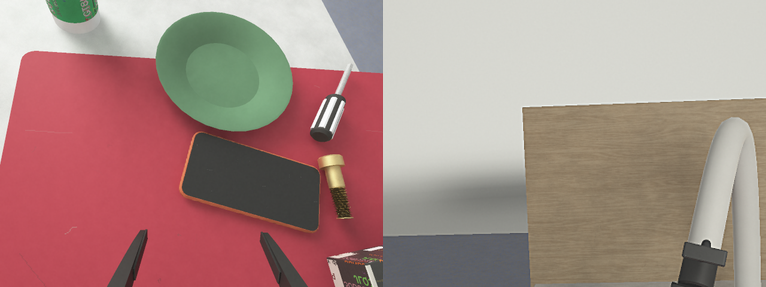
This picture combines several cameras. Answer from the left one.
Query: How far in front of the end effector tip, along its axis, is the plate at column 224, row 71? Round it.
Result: 16 centimeters ahead.
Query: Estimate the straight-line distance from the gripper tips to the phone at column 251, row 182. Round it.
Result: The fingertips are 9 centimeters from the phone at column 251, row 182.
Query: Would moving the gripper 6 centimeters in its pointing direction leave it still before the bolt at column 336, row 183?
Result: Yep.
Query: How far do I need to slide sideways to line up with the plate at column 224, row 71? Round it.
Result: From here, 3 centimeters to the right.
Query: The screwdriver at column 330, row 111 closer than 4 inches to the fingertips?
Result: Nope.
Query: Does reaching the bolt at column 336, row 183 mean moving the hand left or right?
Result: Pretty sure it's right.
